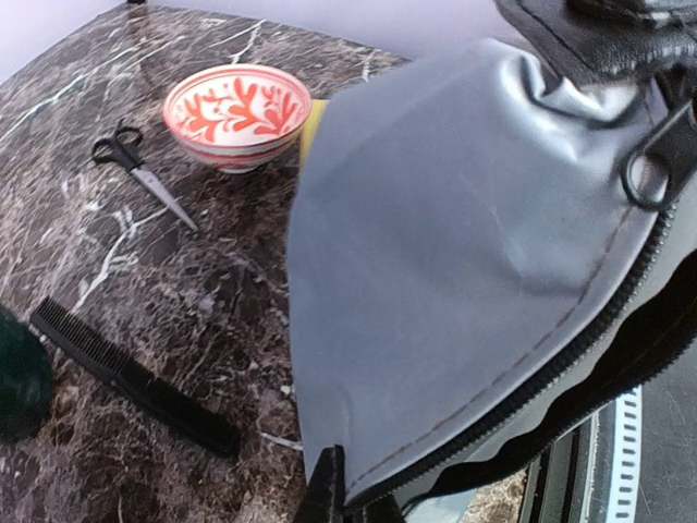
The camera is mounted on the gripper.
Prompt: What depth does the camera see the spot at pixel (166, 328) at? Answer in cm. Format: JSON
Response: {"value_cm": 22.2}

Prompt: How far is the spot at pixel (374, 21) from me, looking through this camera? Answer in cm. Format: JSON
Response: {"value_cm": 49.7}

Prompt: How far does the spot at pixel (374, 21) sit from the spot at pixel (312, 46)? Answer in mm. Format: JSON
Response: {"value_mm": 140}

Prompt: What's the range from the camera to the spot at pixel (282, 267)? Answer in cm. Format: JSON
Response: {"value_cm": 26.1}

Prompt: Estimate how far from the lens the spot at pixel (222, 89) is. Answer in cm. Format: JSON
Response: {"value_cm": 29.5}

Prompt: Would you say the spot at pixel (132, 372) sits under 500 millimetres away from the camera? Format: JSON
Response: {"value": true}

